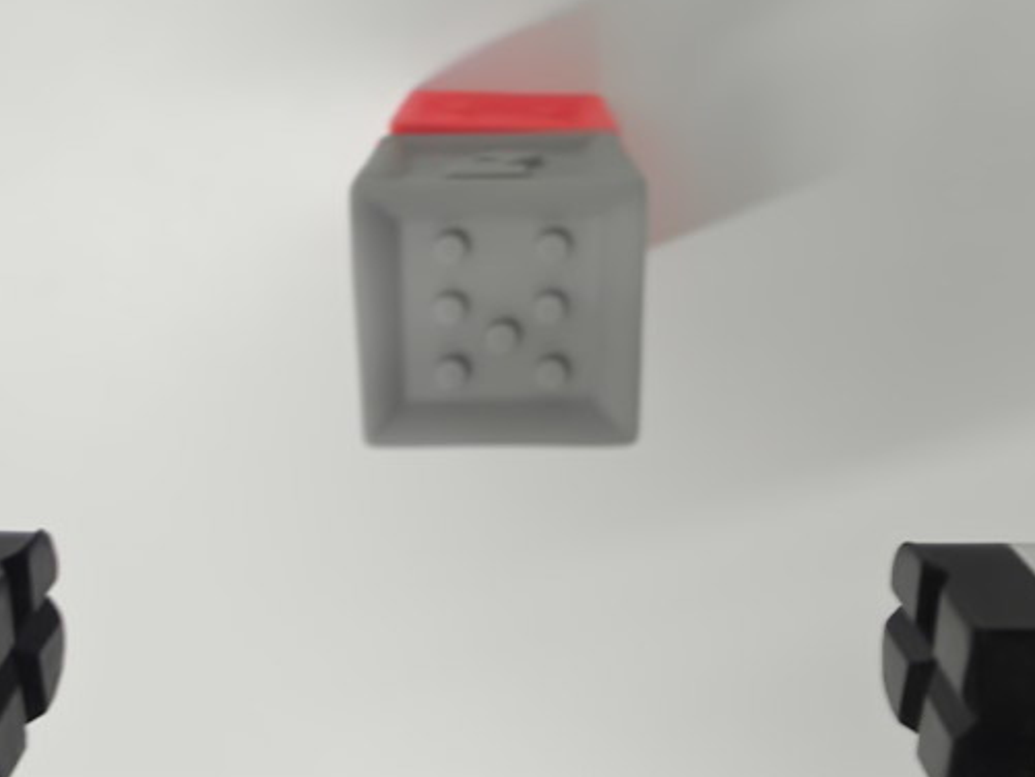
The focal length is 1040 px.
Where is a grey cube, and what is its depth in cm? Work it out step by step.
Pixel: (500, 244)
Opposite edges: (356, 288), (641, 288)
Size in the image = 641 - 356 = 285 px
Real size ≈ 5.5 cm
Distance from the camera = focal length * real size / size in the image = 1040 * 5.5 / 285 = 20.1 cm
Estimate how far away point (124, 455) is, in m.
0.328
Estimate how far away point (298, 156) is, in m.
0.300
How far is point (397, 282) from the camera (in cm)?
20.2
